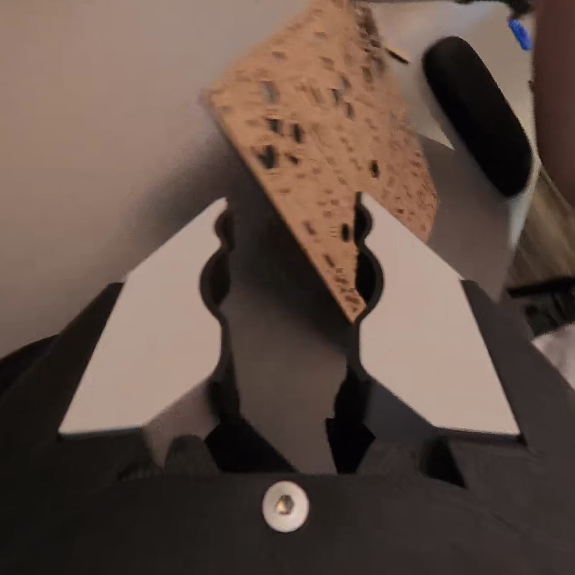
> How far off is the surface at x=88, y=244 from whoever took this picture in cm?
15.5 centimetres
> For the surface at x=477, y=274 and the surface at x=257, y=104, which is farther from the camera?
The surface at x=477, y=274
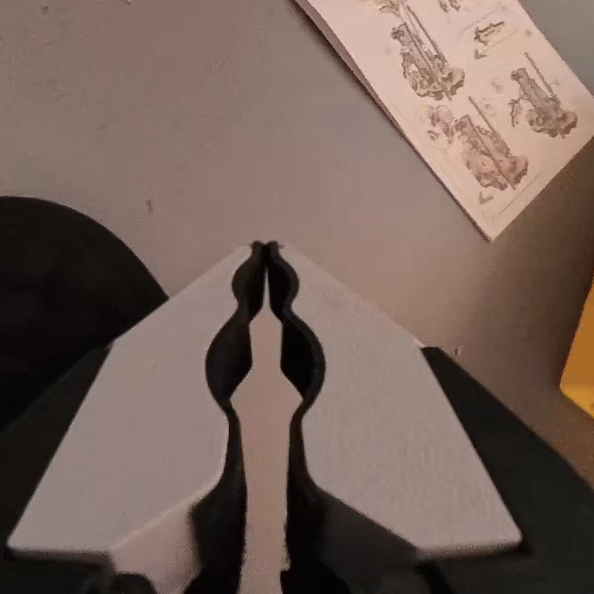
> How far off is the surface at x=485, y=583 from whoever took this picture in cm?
6.2 centimetres
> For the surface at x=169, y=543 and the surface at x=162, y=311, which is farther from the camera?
The surface at x=162, y=311
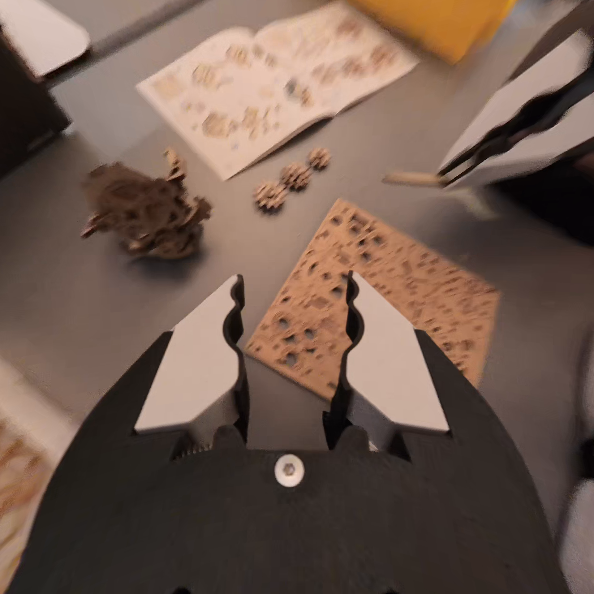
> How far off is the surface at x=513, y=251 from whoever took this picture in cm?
26.1 centimetres
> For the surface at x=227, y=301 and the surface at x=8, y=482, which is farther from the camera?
The surface at x=8, y=482
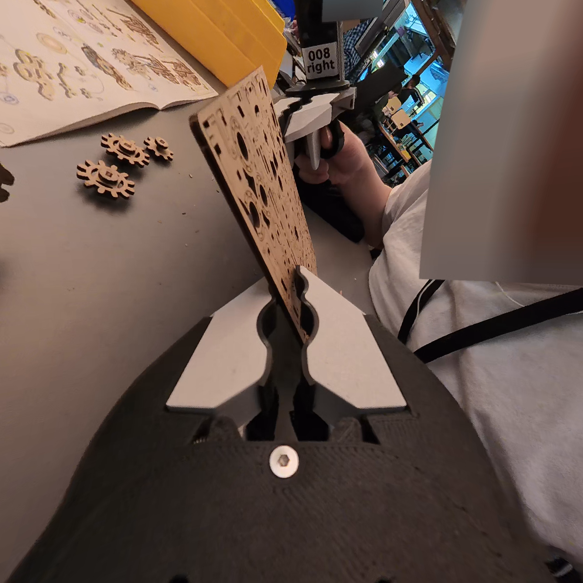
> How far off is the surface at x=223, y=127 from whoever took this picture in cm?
8.3 centimetres
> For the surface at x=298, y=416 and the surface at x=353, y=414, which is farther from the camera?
The surface at x=298, y=416
